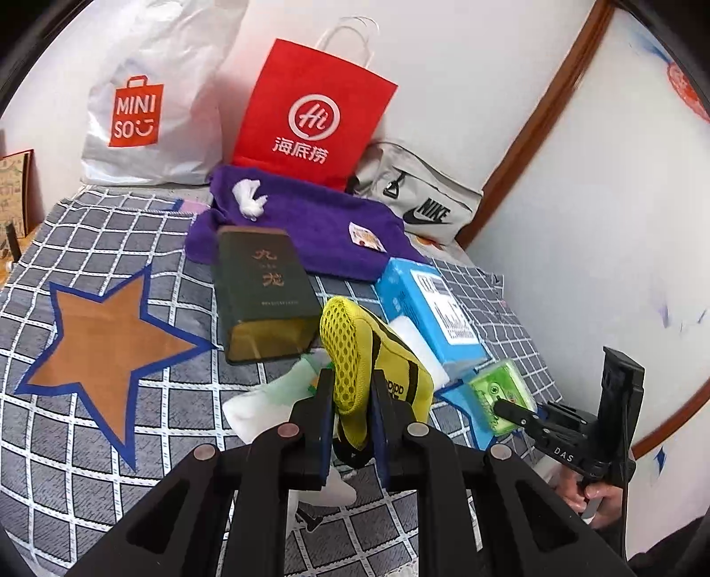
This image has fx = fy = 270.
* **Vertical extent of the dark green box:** 6 centimetres
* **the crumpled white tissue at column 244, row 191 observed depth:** 36 centimetres
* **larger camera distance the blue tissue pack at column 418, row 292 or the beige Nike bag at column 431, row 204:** The beige Nike bag
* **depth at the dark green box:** 20 centimetres
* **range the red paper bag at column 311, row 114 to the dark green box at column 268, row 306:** 36 centimetres
